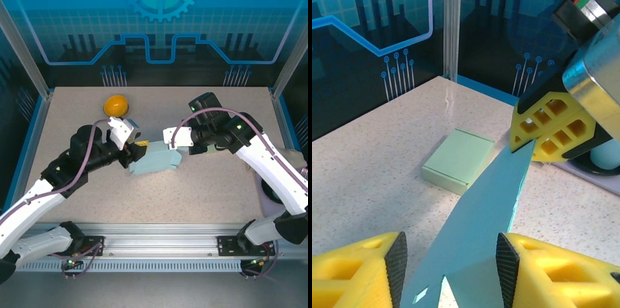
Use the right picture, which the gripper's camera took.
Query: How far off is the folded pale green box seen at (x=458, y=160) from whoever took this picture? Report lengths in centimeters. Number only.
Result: 53
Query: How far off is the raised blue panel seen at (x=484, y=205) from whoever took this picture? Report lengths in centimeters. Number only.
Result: 16
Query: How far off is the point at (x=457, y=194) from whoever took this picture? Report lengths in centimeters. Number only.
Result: 52
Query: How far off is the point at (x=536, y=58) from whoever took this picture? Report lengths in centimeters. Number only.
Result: 73
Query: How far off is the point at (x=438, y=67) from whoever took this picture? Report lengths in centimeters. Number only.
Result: 88
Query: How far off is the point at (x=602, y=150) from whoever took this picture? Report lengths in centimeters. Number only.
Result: 56
